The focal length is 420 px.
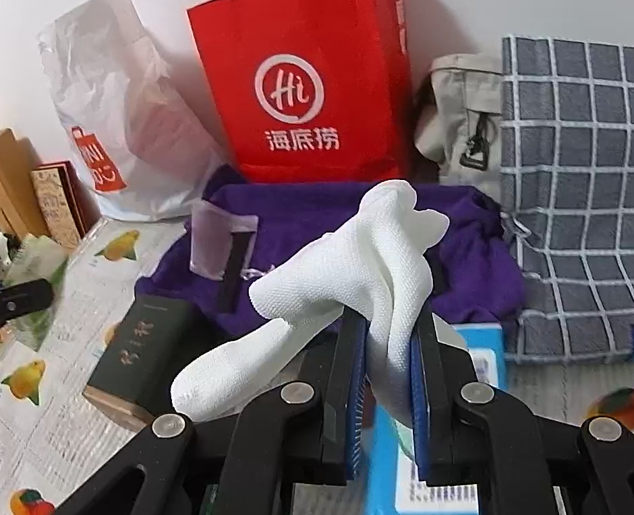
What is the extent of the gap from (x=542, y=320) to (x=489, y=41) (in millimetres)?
355

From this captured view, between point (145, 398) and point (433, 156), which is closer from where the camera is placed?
point (145, 398)

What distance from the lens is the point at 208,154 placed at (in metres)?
0.550

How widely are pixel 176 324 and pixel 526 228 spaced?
0.333 metres

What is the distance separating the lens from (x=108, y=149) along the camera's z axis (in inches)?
18.58

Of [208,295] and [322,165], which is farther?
[322,165]

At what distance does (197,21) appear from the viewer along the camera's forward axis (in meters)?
0.417

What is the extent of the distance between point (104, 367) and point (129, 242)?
27.6cm

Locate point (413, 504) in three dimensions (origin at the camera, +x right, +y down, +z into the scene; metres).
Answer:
(0.049, 0.146, 0.207)

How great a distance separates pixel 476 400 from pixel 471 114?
406 millimetres

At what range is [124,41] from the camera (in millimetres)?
404

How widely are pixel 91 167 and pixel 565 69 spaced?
0.586 metres

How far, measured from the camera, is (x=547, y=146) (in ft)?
1.060

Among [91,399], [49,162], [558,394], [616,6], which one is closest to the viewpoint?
[558,394]

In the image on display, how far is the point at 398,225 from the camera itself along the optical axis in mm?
117

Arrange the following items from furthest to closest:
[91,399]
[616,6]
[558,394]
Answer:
[616,6] > [91,399] > [558,394]

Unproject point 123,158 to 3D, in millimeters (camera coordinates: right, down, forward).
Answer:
(-249, -116, 477)

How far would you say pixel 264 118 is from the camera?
480mm

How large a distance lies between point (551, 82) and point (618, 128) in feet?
0.266

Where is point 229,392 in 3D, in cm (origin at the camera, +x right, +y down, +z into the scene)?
(-3.1, 4.6, 13.5)

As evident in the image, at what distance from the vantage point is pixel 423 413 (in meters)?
0.073

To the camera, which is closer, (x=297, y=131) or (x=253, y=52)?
(x=253, y=52)

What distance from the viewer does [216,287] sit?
0.452 meters
